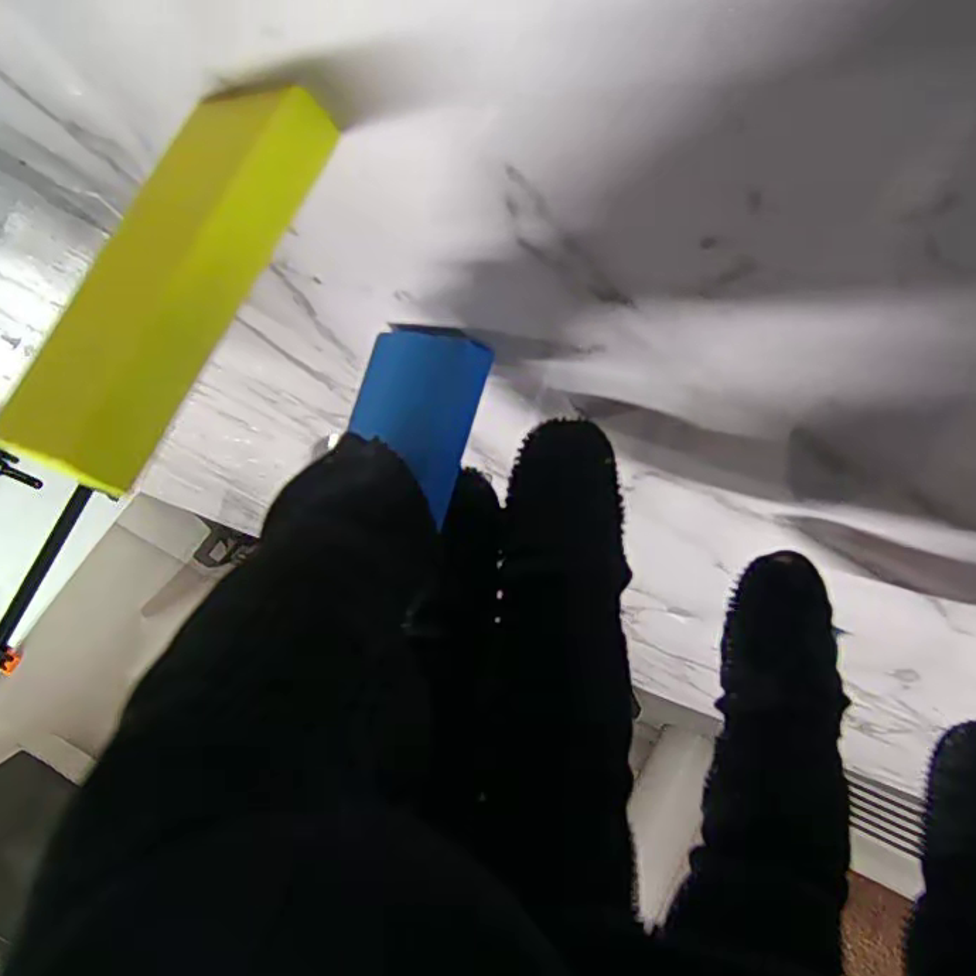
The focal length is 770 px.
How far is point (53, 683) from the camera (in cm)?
92.4
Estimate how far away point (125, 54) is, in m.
0.08
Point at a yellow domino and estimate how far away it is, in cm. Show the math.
Location: (133, 337)
Opposite edges: (55, 466), (289, 88)
Size in the image = √((289 − 55)² + (466 − 88)²) = 445 px
True size ≈ 4.2 cm
Distance = focal length × true size ÷ size in the image = 770 × 4.2 ÷ 445 = 7.3 cm
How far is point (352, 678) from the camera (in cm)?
6.8
